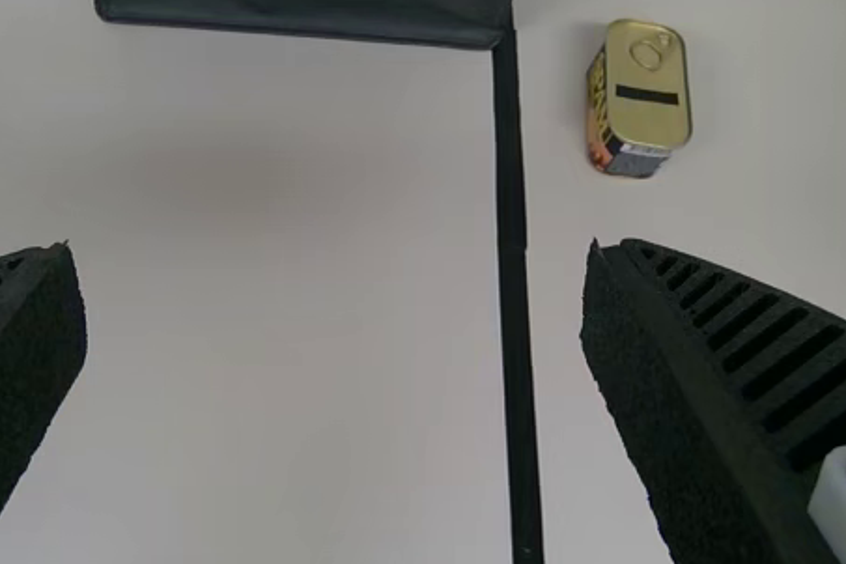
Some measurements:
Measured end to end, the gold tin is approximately 10.7cm.
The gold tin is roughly 6.5cm across.
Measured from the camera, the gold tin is 47.7cm away.
